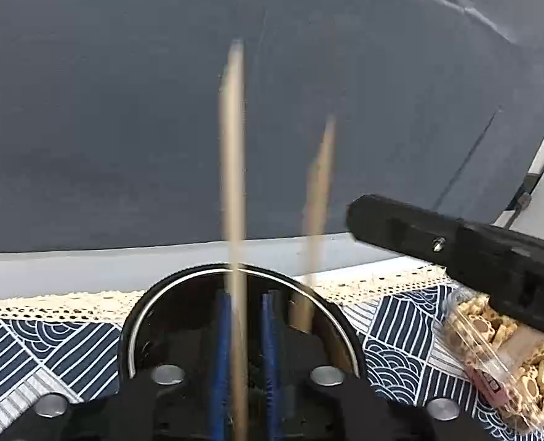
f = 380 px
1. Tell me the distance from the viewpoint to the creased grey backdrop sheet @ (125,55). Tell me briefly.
The creased grey backdrop sheet @ (125,55) is at a depth of 0.230 meters.
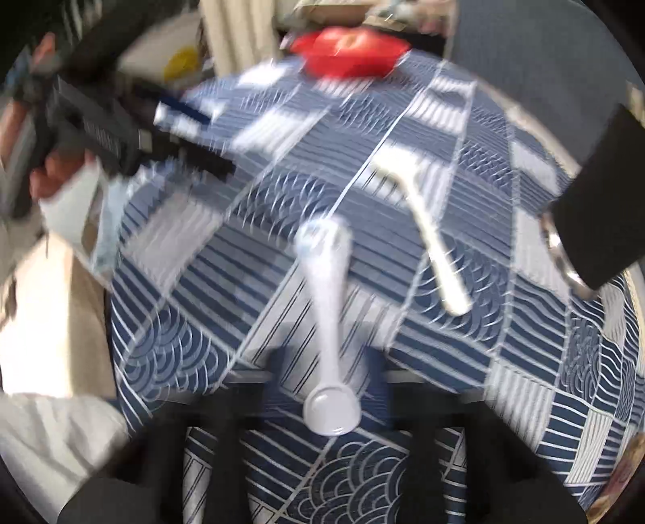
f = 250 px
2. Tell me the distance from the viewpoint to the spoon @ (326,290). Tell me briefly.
The spoon @ (326,290) is at a depth of 0.144 meters.
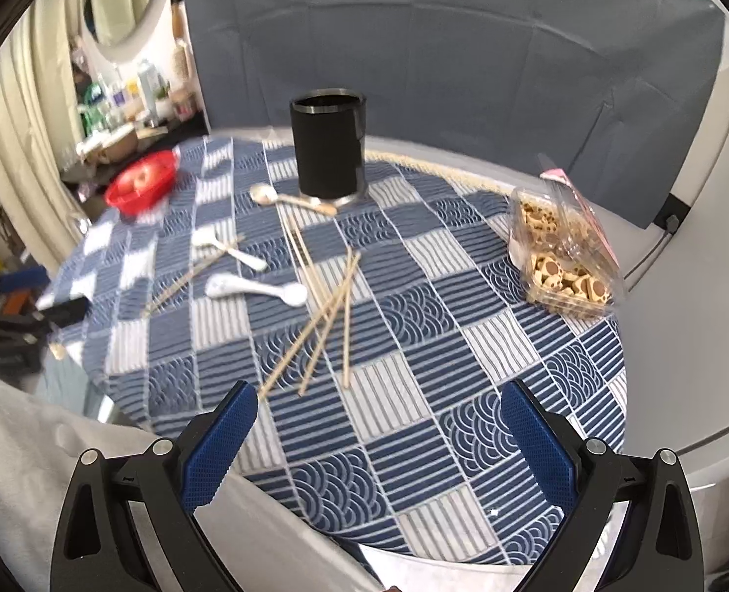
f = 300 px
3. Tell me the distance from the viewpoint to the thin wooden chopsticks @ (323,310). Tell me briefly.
The thin wooden chopsticks @ (323,310) is at a depth of 0.336 meters.
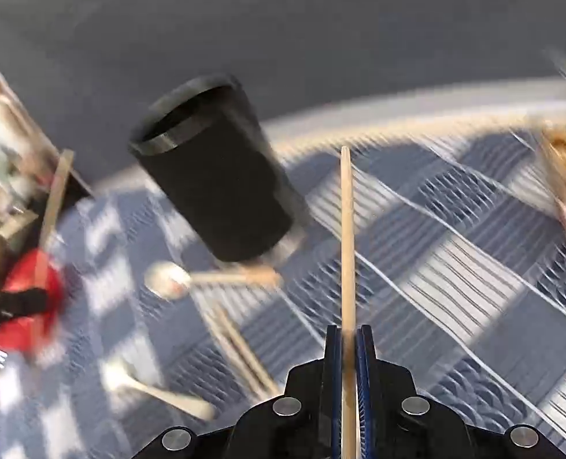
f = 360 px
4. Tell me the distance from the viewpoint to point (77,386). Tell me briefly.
Point (77,386) is at a depth of 0.346 meters.
